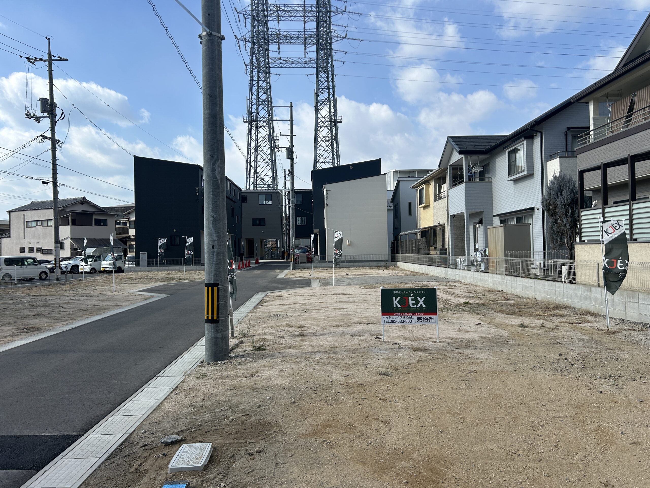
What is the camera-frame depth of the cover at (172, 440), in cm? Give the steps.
Edge pixels: (160, 441), (181, 436)
Real span across the view ≈ 18.8 cm
Span in the image = √((181 − 160)² + (441 − 436)²) = 22 px
Focal length ≈ 490 px
Distance from the camera = focal length × real span ÷ span in the image = 490 × 18.8 ÷ 22 = 418.7 cm
